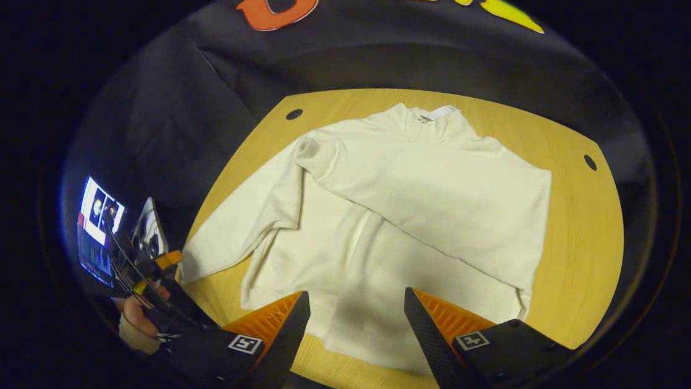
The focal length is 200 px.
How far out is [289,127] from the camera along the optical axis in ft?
1.718

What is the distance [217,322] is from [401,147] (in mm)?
531

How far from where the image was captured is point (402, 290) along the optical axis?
21.4 cm

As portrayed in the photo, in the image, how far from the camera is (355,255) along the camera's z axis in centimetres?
24.7

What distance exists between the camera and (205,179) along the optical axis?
88.0 centimetres

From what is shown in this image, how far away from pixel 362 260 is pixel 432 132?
306mm

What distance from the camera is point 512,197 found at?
0.749ft

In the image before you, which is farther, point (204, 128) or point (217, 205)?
point (204, 128)

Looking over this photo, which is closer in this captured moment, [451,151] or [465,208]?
[465,208]

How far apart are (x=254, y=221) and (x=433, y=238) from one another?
0.321 m

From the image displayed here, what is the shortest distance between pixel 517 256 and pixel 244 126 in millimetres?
1019

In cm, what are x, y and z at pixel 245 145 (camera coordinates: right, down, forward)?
(-31.8, -18.2, 55.7)

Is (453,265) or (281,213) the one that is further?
(281,213)

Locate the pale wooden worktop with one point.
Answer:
[585,242]

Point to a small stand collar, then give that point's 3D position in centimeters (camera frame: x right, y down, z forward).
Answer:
(433,129), at (17.5, -15.3, 35.6)

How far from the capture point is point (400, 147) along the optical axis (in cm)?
35.0

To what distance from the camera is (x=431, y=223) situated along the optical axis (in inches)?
9.65

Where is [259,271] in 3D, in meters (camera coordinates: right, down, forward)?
(-0.146, 0.143, 0.287)

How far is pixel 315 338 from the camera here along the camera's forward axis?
0.203 metres
